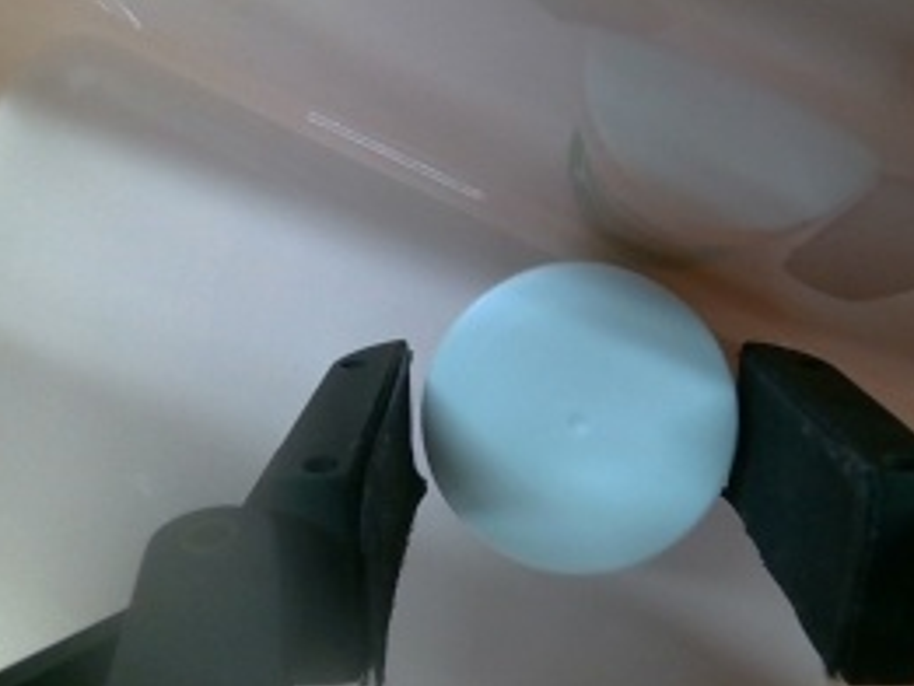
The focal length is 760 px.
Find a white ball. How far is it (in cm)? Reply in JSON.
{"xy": [583, 418], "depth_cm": 8.0}
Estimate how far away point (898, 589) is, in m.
0.070
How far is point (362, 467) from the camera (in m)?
0.073
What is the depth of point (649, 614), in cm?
15.3
